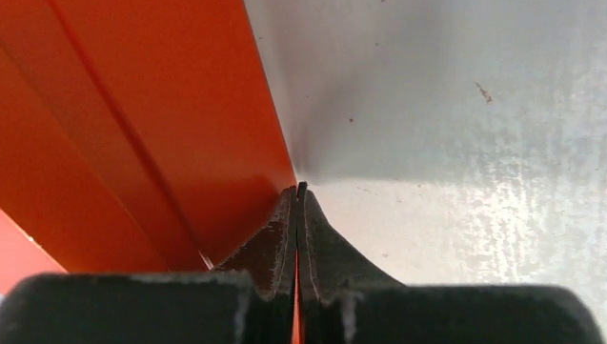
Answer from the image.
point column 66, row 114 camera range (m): 0.08
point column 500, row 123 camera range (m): 0.10
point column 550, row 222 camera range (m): 0.12
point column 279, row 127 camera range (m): 0.14
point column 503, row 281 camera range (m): 0.15
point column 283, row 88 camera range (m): 0.13
